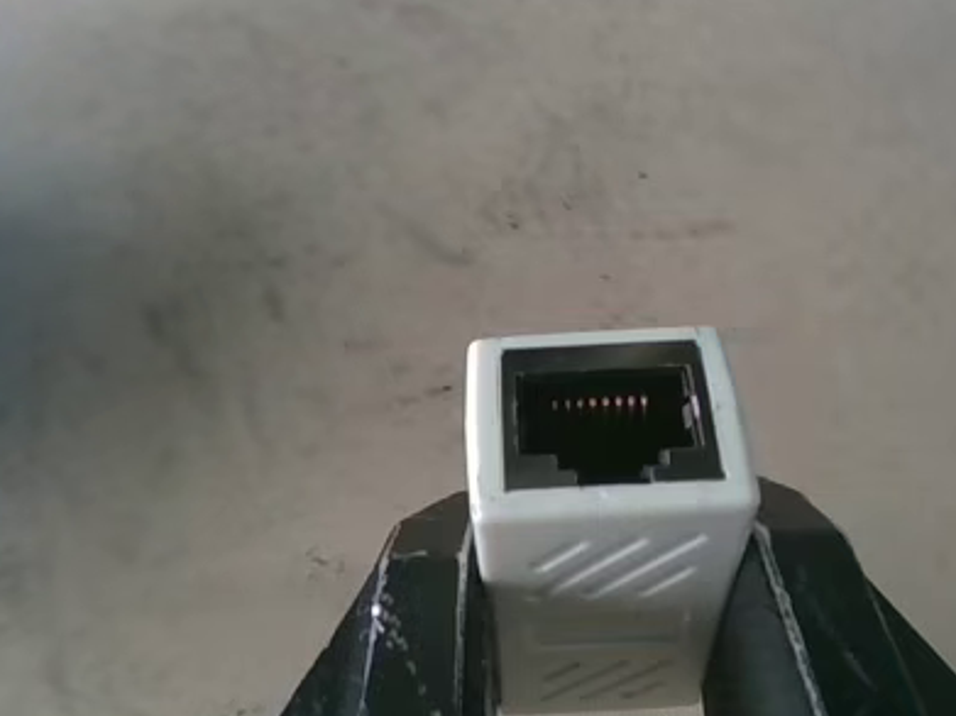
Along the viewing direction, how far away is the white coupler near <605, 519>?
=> 7.5 centimetres
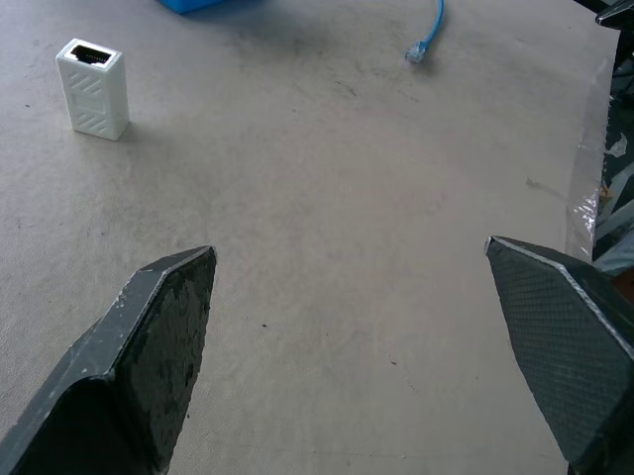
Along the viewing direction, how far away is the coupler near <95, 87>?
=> 17.0 centimetres
